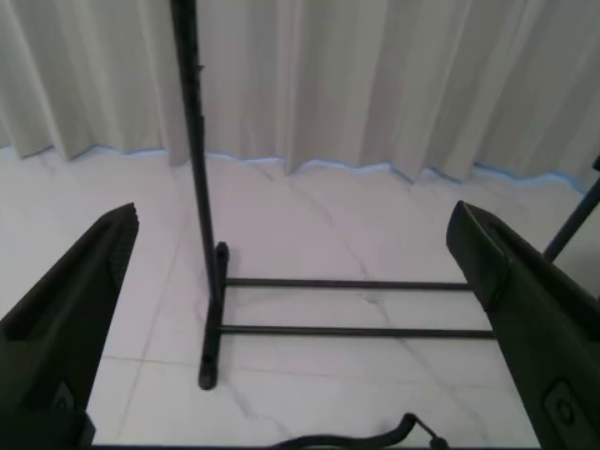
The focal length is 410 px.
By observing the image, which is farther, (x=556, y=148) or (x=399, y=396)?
(x=556, y=148)

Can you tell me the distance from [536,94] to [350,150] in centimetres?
57.7

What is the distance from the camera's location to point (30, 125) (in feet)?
4.30

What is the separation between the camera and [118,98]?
1.29 m

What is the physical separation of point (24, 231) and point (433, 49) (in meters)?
1.30

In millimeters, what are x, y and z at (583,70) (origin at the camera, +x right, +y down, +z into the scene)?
(815, -448, 1244)

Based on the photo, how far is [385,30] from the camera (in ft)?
3.84

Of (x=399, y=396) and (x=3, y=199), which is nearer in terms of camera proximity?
(x=399, y=396)

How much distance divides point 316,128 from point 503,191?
67.2cm

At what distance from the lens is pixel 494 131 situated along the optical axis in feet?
4.57

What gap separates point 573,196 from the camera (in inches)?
57.02

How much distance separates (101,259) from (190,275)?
92.7 cm

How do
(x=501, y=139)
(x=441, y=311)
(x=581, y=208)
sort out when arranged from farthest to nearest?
1. (x=501, y=139)
2. (x=441, y=311)
3. (x=581, y=208)

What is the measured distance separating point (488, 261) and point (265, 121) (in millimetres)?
1260

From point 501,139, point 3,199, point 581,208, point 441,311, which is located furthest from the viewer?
point 501,139

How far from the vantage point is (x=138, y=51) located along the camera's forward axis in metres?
1.19

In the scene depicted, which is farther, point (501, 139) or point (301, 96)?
point (501, 139)

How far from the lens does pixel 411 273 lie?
3.716ft

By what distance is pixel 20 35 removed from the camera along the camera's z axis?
109.7 centimetres

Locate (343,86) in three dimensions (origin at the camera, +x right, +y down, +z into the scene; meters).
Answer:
(0.135, -0.439, 1.300)

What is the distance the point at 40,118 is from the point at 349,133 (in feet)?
3.50

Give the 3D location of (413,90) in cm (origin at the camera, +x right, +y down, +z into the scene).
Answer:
(35.0, -42.0, 129.8)

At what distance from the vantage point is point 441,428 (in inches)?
32.75
